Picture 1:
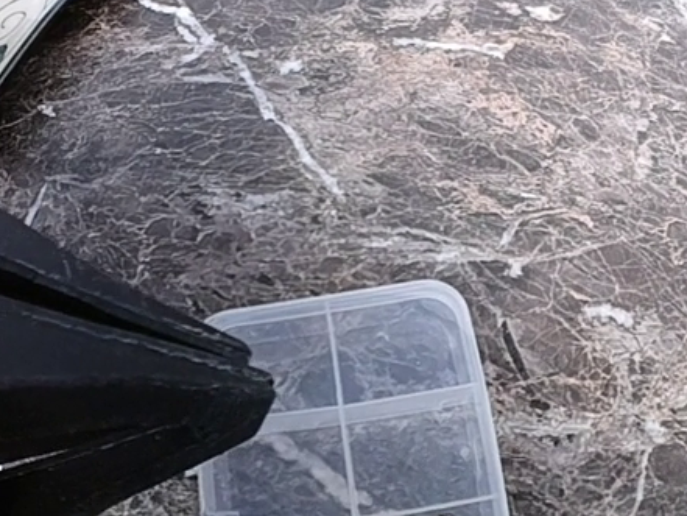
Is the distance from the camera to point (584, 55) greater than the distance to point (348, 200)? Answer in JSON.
{"estimate": true}
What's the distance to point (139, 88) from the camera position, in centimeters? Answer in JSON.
{"estimate_cm": 18.9}
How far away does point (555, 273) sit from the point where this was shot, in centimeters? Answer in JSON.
{"estimate_cm": 14.6}
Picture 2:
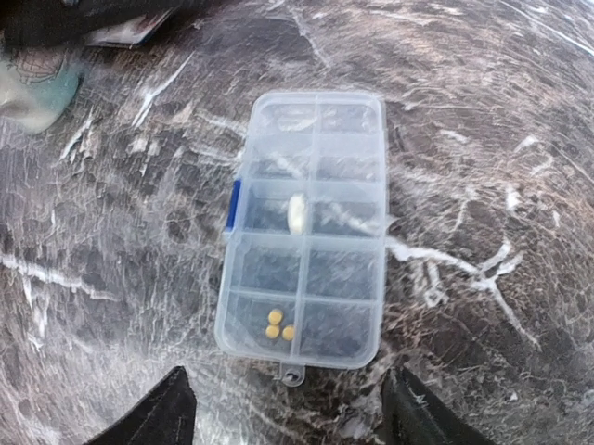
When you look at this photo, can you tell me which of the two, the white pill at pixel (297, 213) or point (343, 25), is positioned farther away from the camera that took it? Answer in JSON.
{"estimate": "point (343, 25)"}
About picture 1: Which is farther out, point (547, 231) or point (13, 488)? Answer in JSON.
{"estimate": "point (547, 231)"}
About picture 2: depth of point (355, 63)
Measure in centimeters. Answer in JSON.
{"estimate_cm": 18.2}
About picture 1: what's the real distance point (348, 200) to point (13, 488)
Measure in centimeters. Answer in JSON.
{"estimate_cm": 11.8}
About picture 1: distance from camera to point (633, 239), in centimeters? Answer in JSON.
{"estimate_cm": 15.0}
